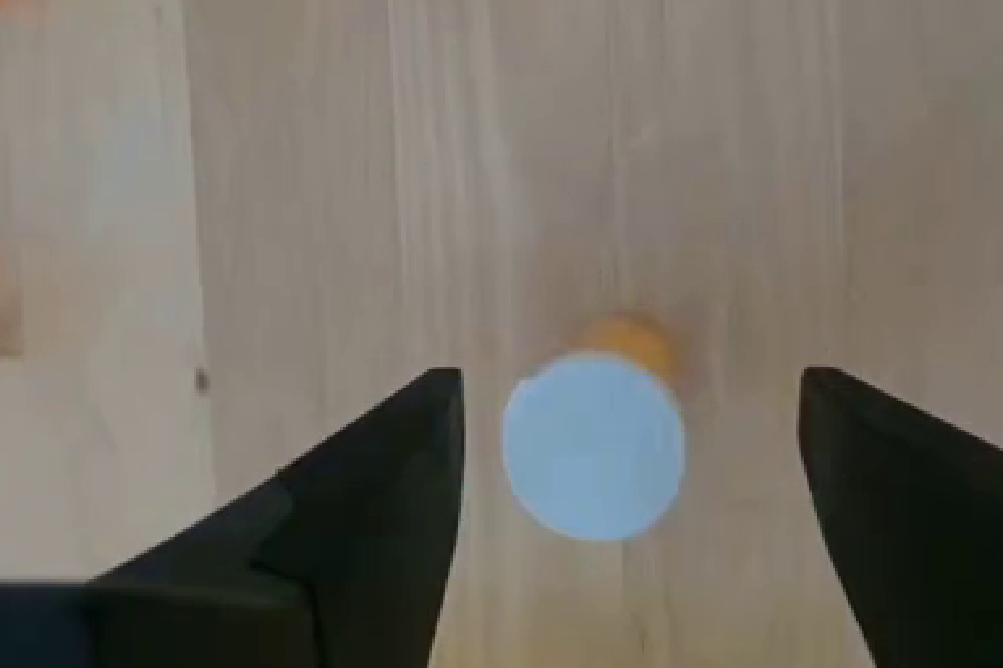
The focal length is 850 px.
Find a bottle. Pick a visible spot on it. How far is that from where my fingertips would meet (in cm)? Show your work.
Where the fingertips would meet: pixel (638, 409), depth ≈ 11.0 cm
Bottle: pixel (595, 449), depth ≈ 11.9 cm
Forward = object depth - fingertip depth = 11.9 - 11.0 = 0.9 cm
Right of the fingertips ≈ -0.5 cm
Down from the fingertips ≈ 0.7 cm
Distance = √(forward² + right² + down²) = √(0.9² + (-0.5)² + 0.7²) = 1.2 cm
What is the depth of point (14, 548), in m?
0.202
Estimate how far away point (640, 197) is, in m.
0.176
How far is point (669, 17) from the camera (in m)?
0.172
